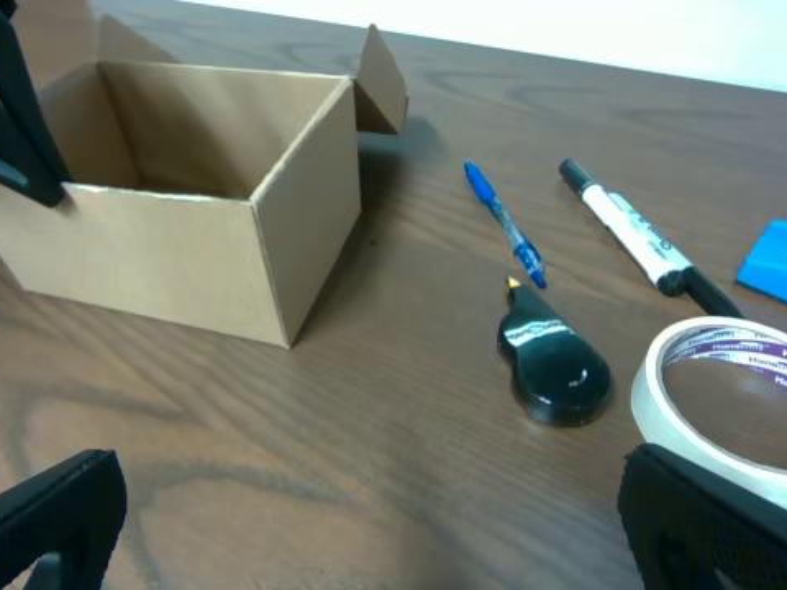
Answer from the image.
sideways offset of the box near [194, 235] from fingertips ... 8 centimeters to the left
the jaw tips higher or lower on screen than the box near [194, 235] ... lower
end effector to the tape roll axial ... 16 centimeters
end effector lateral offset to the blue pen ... 10 centimeters to the right
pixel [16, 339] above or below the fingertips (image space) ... above
